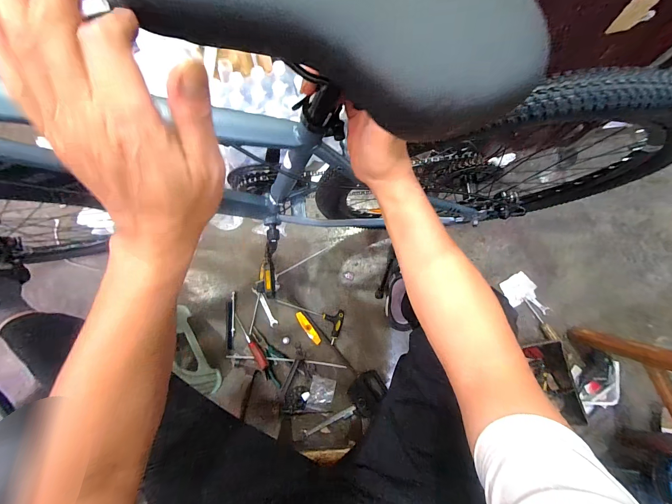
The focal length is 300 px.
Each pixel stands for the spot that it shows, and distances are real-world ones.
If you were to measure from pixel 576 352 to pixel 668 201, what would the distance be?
0.609m

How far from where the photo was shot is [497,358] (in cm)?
29.6

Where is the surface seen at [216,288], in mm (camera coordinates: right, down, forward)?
(-374, 116, 928)

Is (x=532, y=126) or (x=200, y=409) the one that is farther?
(x=532, y=126)

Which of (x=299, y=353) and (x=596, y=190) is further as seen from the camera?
(x=299, y=353)

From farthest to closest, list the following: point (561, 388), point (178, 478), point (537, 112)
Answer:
point (561, 388), point (178, 478), point (537, 112)

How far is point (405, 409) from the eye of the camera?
0.425 meters

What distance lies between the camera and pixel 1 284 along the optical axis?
2.184 feet

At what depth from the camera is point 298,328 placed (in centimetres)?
87.7

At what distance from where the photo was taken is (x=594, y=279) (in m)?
0.938

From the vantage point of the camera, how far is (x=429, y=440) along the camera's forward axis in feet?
1.270

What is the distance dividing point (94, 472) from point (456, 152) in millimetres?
705

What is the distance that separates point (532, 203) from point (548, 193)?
4.9cm

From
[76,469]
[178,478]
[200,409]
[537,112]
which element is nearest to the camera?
[76,469]

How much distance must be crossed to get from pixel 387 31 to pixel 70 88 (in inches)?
7.16

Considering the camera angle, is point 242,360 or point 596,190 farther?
point 242,360

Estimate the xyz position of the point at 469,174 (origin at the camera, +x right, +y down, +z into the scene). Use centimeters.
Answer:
(28.2, -16.5, 63.2)

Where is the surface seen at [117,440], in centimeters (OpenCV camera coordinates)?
(-18.0, 15.5, 24.3)

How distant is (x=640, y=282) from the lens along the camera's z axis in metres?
0.943

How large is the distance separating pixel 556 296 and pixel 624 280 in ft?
0.743

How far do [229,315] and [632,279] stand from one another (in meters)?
1.267

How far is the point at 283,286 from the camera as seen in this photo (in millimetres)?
915

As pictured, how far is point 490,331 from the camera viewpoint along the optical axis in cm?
30.2
